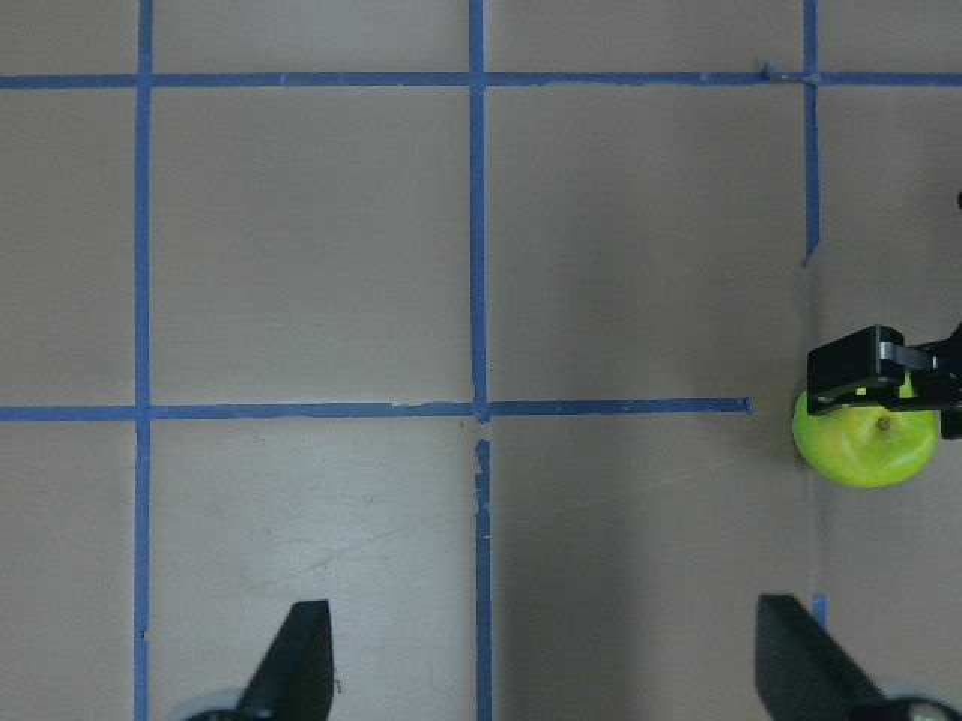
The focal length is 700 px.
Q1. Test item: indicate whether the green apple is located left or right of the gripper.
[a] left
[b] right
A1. b

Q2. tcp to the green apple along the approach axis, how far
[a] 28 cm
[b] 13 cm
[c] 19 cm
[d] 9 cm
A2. a

